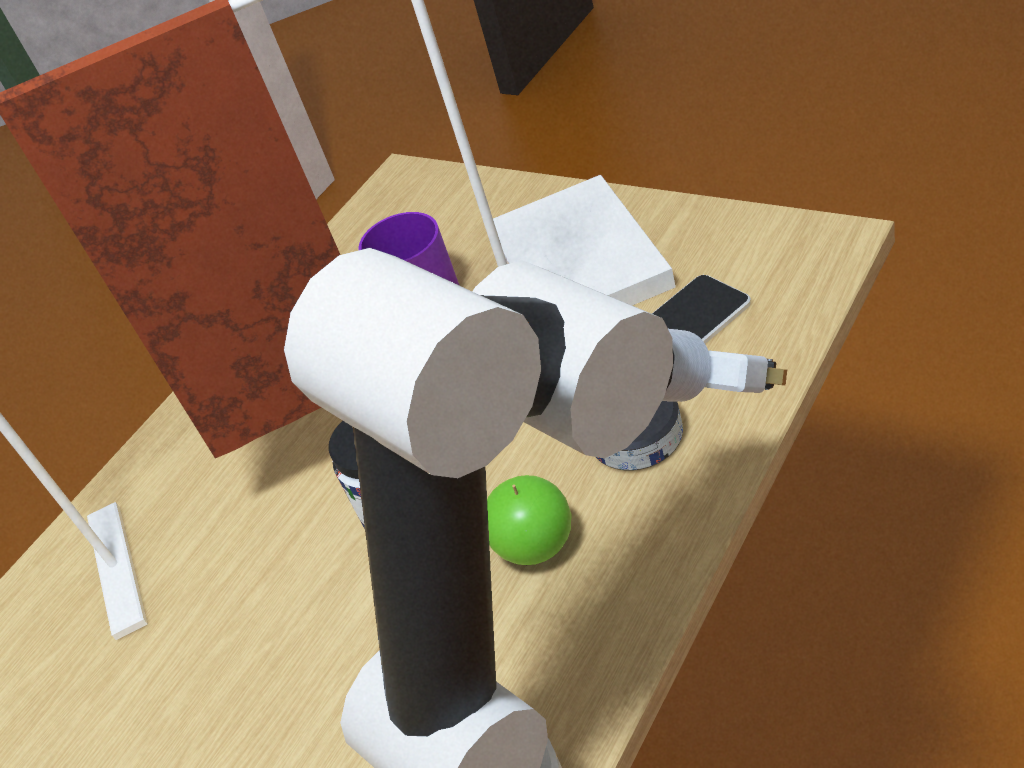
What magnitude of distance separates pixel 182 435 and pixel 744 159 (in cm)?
179.0

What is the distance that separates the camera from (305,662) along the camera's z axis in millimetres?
980

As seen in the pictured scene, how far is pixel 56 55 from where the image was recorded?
366.2 centimetres

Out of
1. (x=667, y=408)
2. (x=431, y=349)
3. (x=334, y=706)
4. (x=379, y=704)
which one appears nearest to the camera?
(x=431, y=349)

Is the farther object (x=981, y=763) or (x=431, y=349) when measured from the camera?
(x=981, y=763)

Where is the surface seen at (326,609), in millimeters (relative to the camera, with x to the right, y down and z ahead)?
(-158, 192, 1014)

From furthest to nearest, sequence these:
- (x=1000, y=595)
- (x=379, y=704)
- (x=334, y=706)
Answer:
(x=1000, y=595)
(x=334, y=706)
(x=379, y=704)

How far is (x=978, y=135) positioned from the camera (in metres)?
2.543

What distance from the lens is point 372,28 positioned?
11.805 feet

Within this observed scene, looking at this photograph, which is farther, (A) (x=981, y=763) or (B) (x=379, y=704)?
(A) (x=981, y=763)

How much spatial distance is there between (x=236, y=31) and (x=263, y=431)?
1.193ft

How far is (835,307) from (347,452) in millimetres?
491

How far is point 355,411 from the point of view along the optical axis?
1.982ft

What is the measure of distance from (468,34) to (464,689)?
2.956 m

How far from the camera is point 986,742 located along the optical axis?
1.625 m

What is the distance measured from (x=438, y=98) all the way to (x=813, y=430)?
1.587 meters

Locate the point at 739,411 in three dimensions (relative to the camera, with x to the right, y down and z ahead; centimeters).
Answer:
(20.3, 2.4, 105.8)

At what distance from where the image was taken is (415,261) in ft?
3.907

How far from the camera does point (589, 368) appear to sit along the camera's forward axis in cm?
67.0

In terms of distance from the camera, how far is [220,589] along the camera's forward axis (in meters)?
1.059

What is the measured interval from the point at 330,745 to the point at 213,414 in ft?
0.985

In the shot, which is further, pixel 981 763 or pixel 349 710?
pixel 981 763

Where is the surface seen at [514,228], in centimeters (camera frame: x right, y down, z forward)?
(0.3, -16.8, 128.5)
